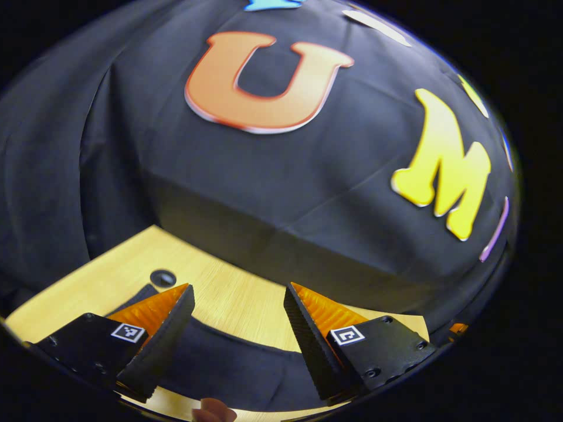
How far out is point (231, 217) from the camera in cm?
33.7

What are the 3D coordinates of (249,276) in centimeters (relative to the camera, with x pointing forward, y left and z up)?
(42.3, 7.2, -18.1)

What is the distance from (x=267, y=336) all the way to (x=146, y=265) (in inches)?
11.67

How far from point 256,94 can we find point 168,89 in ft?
0.613

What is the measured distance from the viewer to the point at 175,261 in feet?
1.181

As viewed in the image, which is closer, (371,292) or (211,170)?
(211,170)

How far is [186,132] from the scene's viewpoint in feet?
0.925

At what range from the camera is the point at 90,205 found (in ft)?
1.078

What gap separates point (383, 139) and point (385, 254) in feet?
0.810

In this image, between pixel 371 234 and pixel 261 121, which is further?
pixel 371 234

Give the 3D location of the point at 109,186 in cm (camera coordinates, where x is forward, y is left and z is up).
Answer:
(34.0, 44.7, 8.0)

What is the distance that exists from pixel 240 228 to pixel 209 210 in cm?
7.2

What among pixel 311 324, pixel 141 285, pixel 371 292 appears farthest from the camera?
pixel 371 292

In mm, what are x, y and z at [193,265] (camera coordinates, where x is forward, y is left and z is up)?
(376, 197, -142)

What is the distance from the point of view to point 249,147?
0.290 metres

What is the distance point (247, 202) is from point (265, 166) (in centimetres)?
7.7

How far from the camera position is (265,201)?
1.041 feet

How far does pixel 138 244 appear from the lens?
34.2cm

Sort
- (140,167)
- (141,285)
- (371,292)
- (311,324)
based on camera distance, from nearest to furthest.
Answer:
1. (311,324)
2. (141,285)
3. (140,167)
4. (371,292)

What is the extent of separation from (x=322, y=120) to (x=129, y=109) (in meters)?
0.401

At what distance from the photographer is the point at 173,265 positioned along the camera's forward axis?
1.128 feet

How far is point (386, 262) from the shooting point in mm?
348

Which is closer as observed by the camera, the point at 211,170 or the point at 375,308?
the point at 211,170
